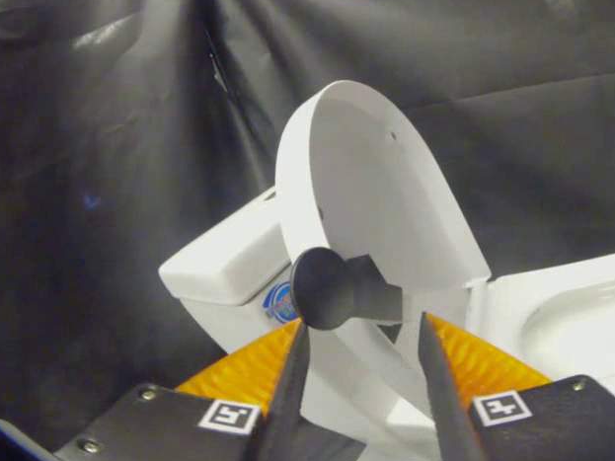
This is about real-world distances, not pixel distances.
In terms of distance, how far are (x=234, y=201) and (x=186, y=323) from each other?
0.995 feet

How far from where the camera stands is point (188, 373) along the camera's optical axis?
59.5 centimetres

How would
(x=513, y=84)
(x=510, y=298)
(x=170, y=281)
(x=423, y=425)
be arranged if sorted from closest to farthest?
(x=170, y=281), (x=423, y=425), (x=510, y=298), (x=513, y=84)

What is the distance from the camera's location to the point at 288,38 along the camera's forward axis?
2.154 feet

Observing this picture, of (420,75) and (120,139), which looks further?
(420,75)

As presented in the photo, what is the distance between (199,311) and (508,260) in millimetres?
752

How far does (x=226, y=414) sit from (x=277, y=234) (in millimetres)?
207

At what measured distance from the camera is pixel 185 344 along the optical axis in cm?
59.6

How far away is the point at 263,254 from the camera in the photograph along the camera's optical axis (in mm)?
259

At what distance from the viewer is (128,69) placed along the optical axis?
1.628 ft

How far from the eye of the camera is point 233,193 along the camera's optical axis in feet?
2.178

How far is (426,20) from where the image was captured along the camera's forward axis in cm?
51.4

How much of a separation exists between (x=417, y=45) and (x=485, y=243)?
577 mm

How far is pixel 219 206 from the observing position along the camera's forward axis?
0.633m

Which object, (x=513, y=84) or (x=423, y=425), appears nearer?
(x=423, y=425)

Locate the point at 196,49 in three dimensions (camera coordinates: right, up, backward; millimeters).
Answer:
(-265, 440, -580)

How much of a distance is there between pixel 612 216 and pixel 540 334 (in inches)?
18.14

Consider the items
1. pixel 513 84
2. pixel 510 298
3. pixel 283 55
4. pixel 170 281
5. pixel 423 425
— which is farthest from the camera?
pixel 283 55

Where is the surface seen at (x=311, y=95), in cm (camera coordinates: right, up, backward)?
(0.0, 36.8, -71.3)

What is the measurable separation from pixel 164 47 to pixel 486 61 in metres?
0.679

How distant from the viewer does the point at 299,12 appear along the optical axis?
24.53 inches

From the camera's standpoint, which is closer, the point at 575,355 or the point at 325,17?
the point at 575,355

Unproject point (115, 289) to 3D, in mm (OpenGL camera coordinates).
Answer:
(-367, -135, -529)
